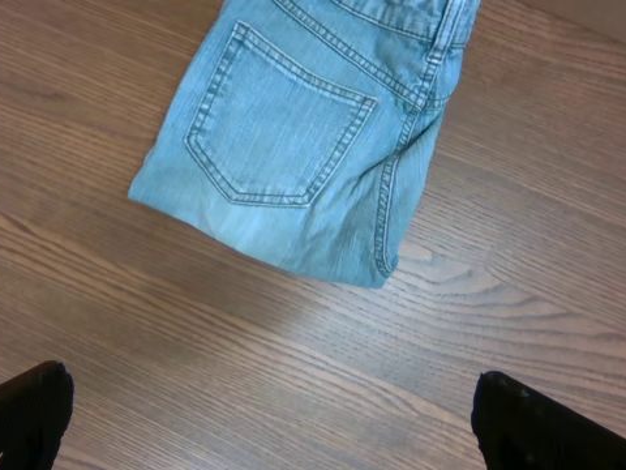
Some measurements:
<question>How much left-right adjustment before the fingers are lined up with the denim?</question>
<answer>10 mm to the right</answer>
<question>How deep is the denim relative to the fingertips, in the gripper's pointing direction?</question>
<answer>~264 mm</answer>
